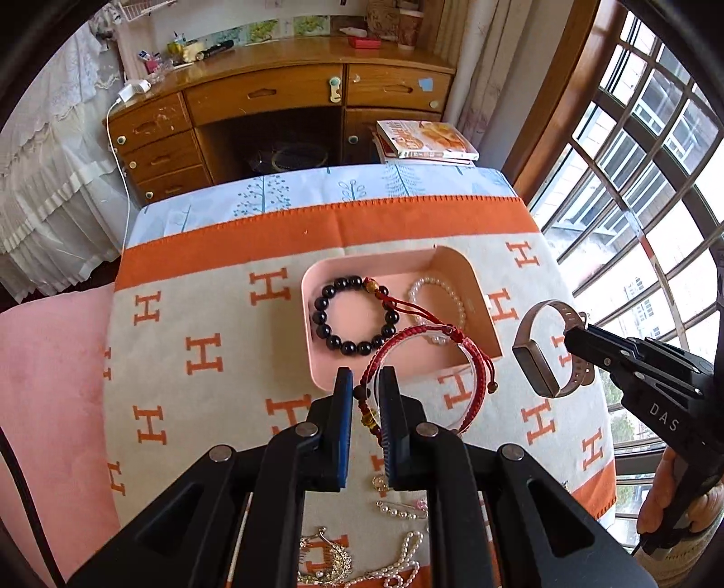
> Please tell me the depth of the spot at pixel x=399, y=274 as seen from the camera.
It's about 31.8 cm away.
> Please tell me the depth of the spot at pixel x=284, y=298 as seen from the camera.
It's about 29.8 cm away.
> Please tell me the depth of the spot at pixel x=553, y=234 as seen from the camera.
It's about 122.2 cm away.
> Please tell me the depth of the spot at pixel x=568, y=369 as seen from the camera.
It's about 28.0 cm away.
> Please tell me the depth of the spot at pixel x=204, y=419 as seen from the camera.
It's about 23.6 cm away.
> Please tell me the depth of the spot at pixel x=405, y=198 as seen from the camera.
It's about 37.2 cm away.
